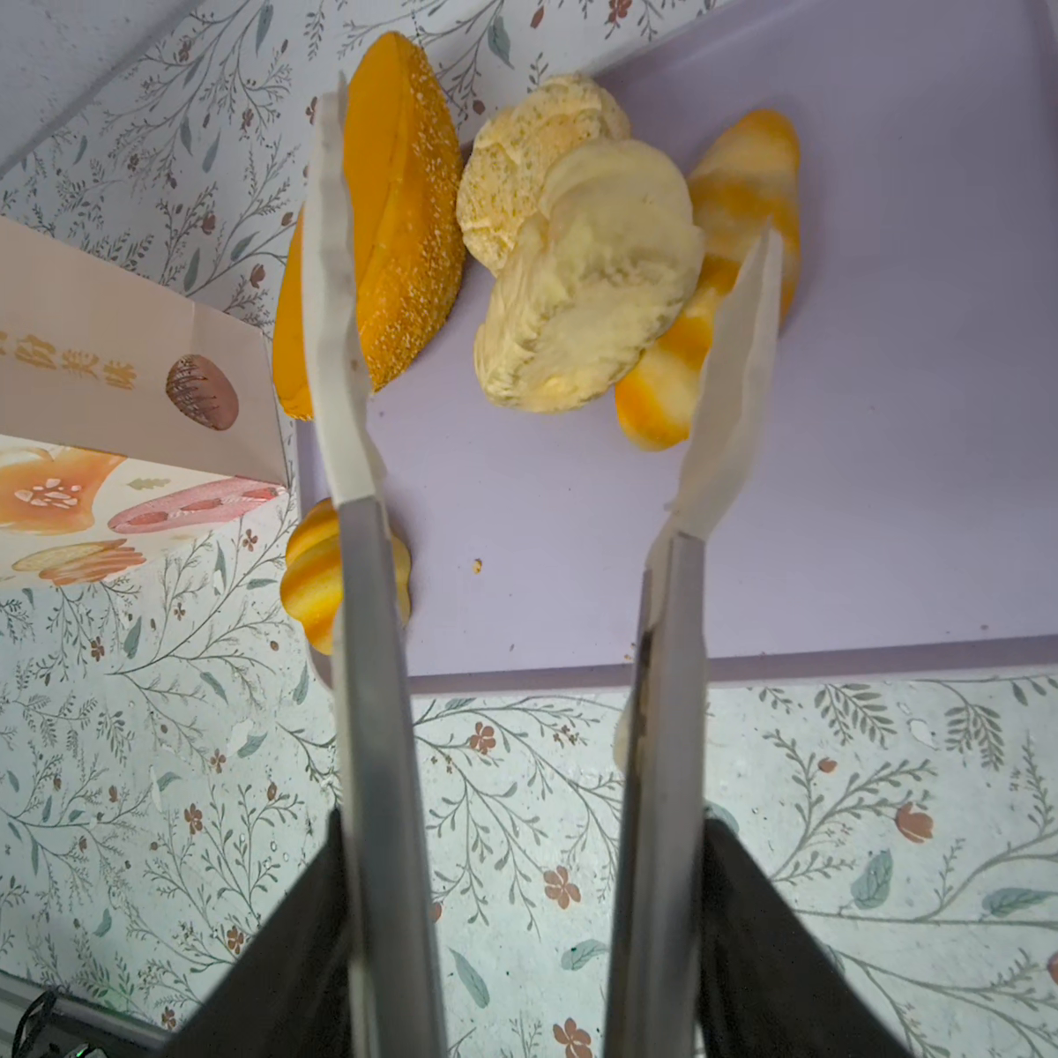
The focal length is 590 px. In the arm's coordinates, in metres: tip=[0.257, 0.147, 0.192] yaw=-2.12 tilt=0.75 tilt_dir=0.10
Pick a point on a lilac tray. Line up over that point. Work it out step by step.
Lilac tray: at (933, 413)
Where the gripper would land: (529, 853)
Gap right in the picture ≈ 0.075 m
Gap up in the picture ≈ 0.099 m
Picture right, in the arm's axes = (cos(yaw), sin(yaw)) = (cos(-2.12), sin(-2.12)) = (-0.522, -0.853)
Picture up, in the arm's axes = (-sin(yaw), cos(yaw)) = (0.853, -0.522)
Move = gap right × picture right + gap up × picture up = 0.075 × (-0.522, -0.853) + 0.099 × (0.853, -0.522) = (0.045, -0.116) m
Goal = tip + move = (0.257, 0.147) + (0.045, -0.116) = (0.302, 0.031) m
Distance to move = √(0.045² + (-0.116)²) = 0.124 m
Lined up to begin with (within 0.02 m)? 0.124 ≥ 0.02, so no
